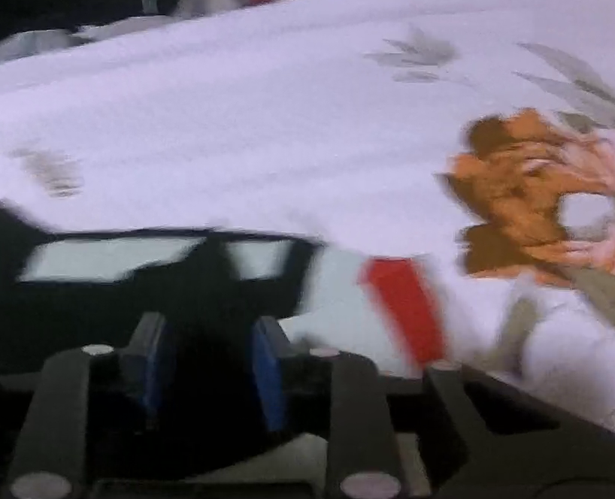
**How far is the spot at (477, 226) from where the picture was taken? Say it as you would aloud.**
twenty-three centimetres

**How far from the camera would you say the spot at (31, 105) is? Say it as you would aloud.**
thirty-two centimetres

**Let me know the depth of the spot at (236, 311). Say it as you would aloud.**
twenty centimetres

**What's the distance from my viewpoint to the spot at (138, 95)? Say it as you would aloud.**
thirty-two centimetres

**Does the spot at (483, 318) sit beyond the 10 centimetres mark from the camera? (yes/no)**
yes

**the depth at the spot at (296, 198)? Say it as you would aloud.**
twenty-five centimetres

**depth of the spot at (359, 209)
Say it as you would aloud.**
twenty-five centimetres

